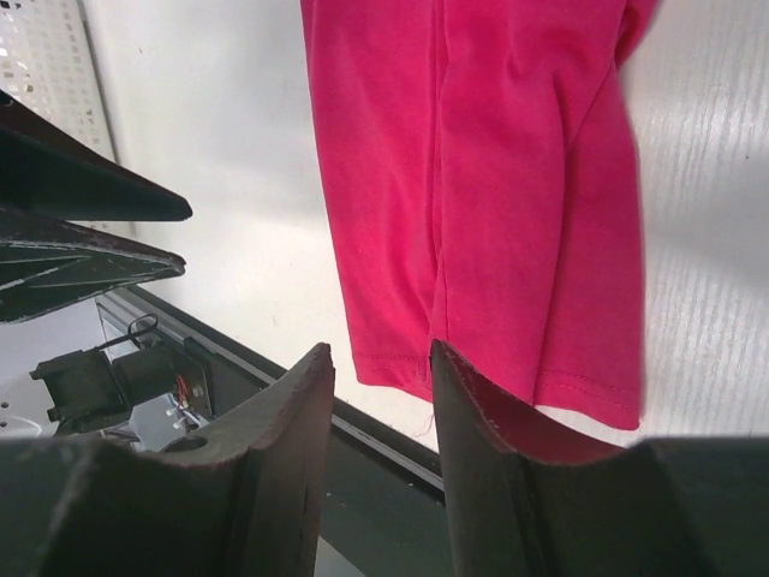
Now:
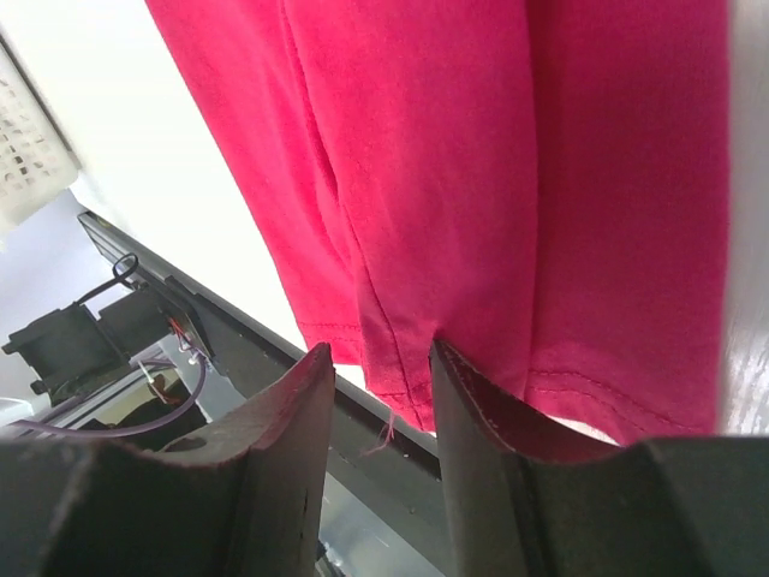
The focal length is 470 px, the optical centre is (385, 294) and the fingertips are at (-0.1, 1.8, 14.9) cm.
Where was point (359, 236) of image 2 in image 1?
[448, 279]
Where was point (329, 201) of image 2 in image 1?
[422, 261]
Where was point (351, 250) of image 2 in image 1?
[437, 289]
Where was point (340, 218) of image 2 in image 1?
[435, 268]
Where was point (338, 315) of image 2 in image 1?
[391, 348]
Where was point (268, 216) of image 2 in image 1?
[352, 275]
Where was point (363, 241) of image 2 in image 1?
[450, 282]
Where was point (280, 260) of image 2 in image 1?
[352, 308]
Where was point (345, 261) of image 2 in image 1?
[423, 301]
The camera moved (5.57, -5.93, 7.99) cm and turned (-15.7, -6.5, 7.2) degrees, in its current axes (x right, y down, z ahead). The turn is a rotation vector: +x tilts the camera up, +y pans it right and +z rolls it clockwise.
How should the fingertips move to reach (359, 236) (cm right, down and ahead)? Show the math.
Match in image 1: (448, 279)
Lens distortion: small
Without the rotation = (448, 279) rotated by (15.7, 6.5, -7.2) degrees = (497, 132)
Shift in x = 497 - 359 = 138 px
Pixels from centre = 497 - 385 = 112 px
Depth = (focal length * move right - pixels from centre * move ahead) / shift = (470 * 5.57 - 112 * 7.99) / 138 = (2617.9 - 894.88) / 138 = 1723.02 / 138 = 12.5 cm
Right of the camera = (x - centre x) * depth / focal length = (359 - 385) * 12.5 / 470 = -0.7 cm
Down from the camera = (y - centre y) * depth / focal length = (236 - 294) * 12.5 / 470 = -1.5 cm
Offset = (right, down, depth) - fingertips = (-0.7, -1.5, 12.5) - (-0.1, 1.8, 14.9) = (-0.6, -3.3, -2.4) cm
Between the fingers? no
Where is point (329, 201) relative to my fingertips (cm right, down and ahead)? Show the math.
Match in image 1: (422, 261)
Lens distortion: small
Without the rotation = (422, 261) rotated by (15.7, 6.5, -7.2) degrees = (467, 116)
Shift in x = 467 - 329 = 138 px
Pixels from centre = 467 - 385 = 82 px
Depth = (focal length * move right - pixels from centre * move ahead) / shift = (470 * 5.57 - 82 * 7.99) / 138 = (2617.9 - 655.18) / 138 = 1962.72 / 138 = 14.2 cm
Right of the camera = (x - centre x) * depth / focal length = (329 - 385) * 14.2 / 470 = -1.7 cm
Down from the camera = (y - centre y) * depth / focal length = (201 - 294) * 14.2 / 470 = -2.8 cm
Offset = (right, down, depth) - fingertips = (-1.7, -2.8, 14.2) - (-0.1, 1.8, 14.9) = (-1.6, -4.6, -0.7) cm
Between the fingers? no
